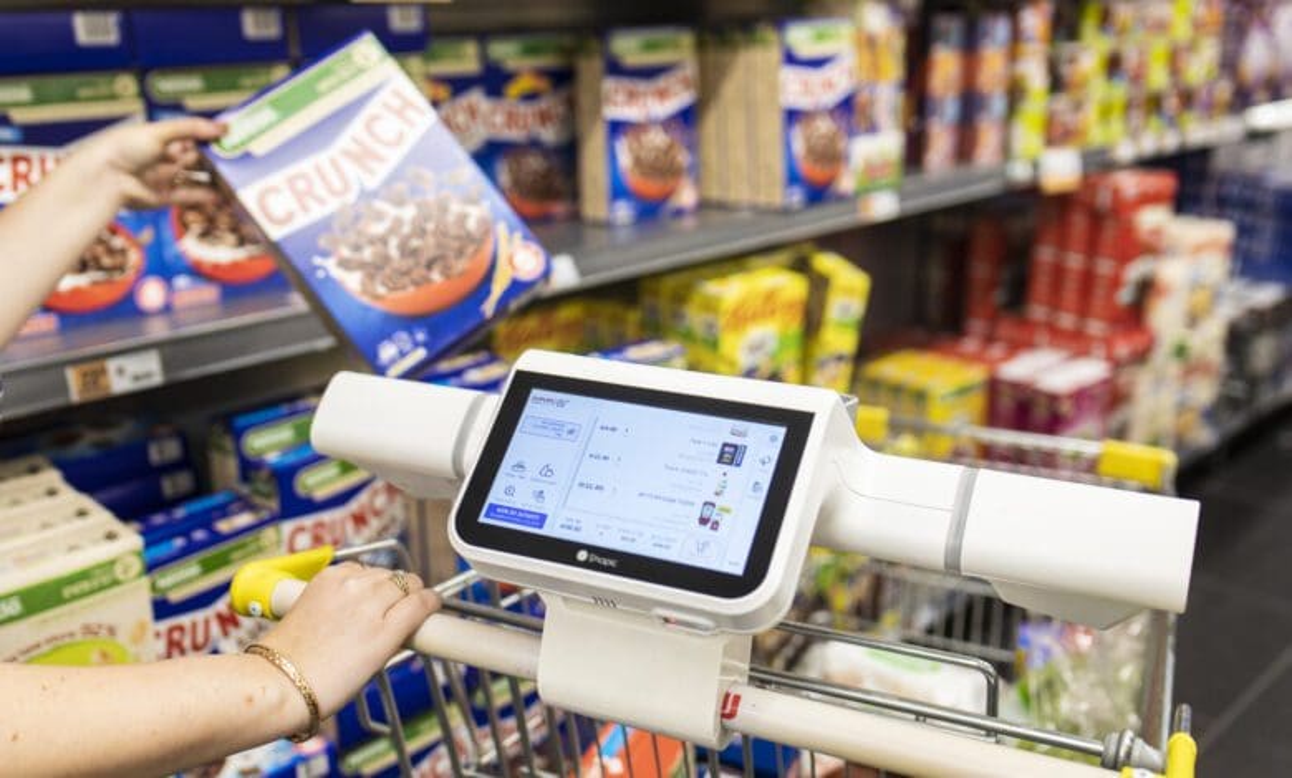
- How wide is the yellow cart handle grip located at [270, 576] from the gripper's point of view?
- roughly 0.041 m
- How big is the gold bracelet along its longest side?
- roughly 0.068 m
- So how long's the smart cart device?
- roughly 0.548 m
